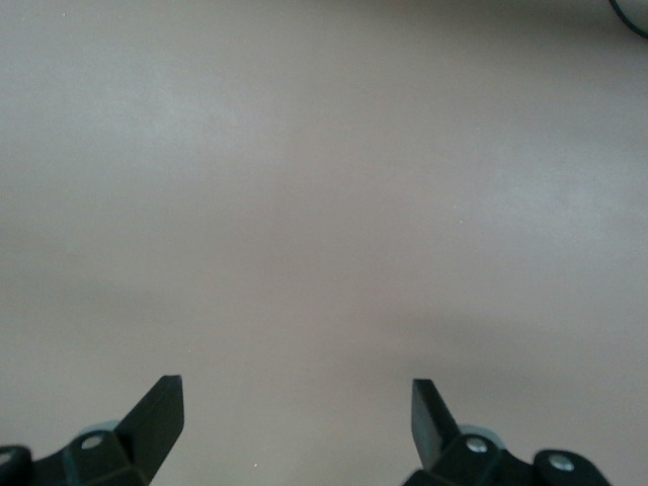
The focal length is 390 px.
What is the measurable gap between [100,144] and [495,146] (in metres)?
0.548

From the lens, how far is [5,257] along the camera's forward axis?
1.833 ft

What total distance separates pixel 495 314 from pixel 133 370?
54.4cm

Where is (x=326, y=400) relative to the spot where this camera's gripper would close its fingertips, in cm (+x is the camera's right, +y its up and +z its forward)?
(1.1, -17.5, 42.6)

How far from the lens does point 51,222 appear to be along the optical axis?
55.2cm

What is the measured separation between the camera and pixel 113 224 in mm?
554

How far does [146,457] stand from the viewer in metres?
0.120

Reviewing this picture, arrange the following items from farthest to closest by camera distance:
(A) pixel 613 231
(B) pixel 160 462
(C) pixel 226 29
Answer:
1. (A) pixel 613 231
2. (C) pixel 226 29
3. (B) pixel 160 462

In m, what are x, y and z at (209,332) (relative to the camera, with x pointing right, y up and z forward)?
(-0.173, -0.130, 0.575)

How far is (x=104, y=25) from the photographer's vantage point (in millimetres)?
519

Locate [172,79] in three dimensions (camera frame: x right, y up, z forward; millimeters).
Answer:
(-209, 224, 529)

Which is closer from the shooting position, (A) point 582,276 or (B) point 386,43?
(B) point 386,43

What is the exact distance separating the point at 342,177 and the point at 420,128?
127mm

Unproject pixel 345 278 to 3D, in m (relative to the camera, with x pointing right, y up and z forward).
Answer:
(0.028, -0.050, 0.566)

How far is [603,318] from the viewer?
0.573 m

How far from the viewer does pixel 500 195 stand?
1.808 feet

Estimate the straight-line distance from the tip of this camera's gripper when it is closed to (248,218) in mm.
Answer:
414

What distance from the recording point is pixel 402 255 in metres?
0.562

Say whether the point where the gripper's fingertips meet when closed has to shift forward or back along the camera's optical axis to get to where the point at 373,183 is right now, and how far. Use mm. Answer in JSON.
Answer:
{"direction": "forward", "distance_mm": 385}

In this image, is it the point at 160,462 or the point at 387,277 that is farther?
the point at 387,277

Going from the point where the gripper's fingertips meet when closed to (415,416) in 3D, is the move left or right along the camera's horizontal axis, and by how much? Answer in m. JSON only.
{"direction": "right", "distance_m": 0.044}

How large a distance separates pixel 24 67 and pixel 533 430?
897 millimetres

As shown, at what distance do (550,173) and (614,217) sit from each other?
4.49 inches

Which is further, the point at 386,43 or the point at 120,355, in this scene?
the point at 120,355

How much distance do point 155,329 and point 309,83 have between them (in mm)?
415

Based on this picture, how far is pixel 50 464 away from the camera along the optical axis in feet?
0.344

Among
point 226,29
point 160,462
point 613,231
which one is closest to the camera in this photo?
point 160,462
